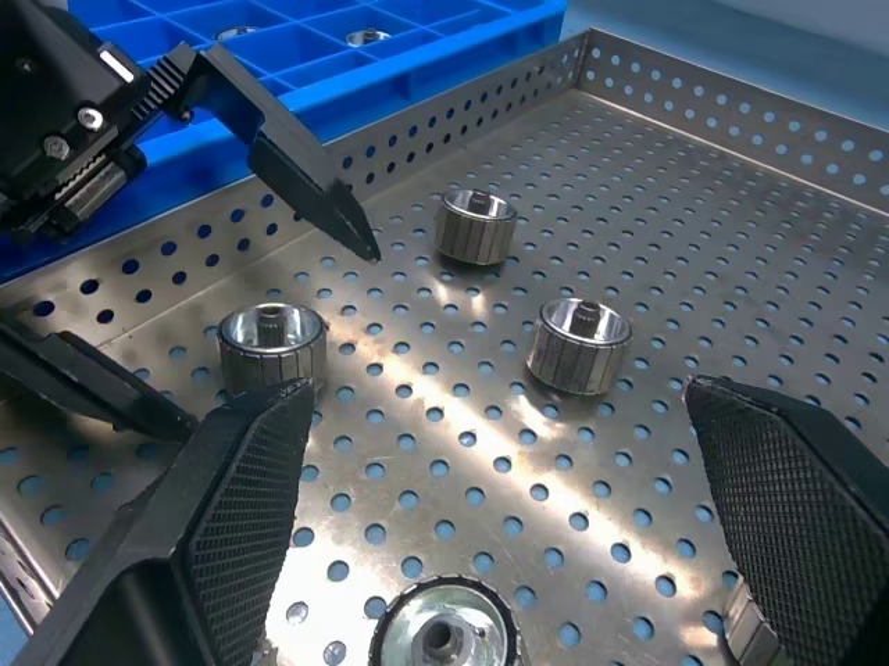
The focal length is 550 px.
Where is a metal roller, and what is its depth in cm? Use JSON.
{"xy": [581, 339], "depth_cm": 20.2}
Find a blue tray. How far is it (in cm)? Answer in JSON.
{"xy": [341, 86], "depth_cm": 27.1}
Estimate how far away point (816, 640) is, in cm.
6.7
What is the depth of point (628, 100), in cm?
40.4
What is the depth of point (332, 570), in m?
0.170
